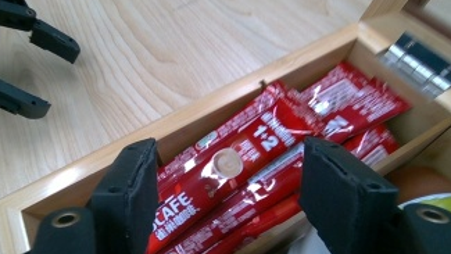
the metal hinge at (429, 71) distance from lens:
0.16 m
